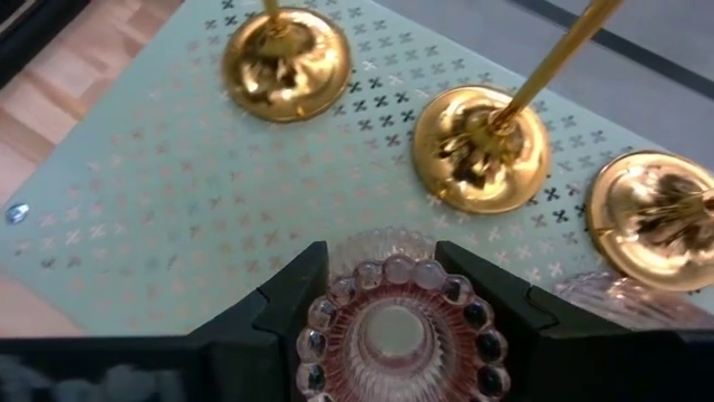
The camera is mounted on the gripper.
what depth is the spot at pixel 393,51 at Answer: 19.5 cm
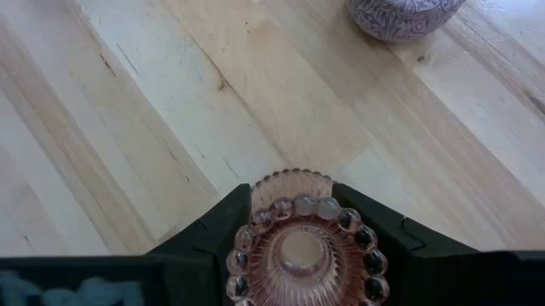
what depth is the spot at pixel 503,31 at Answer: 16.1 cm
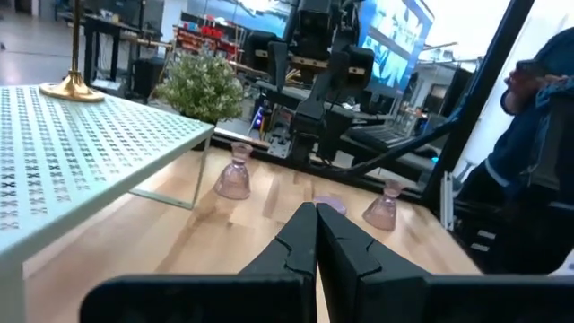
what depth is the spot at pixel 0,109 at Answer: 26.0 cm
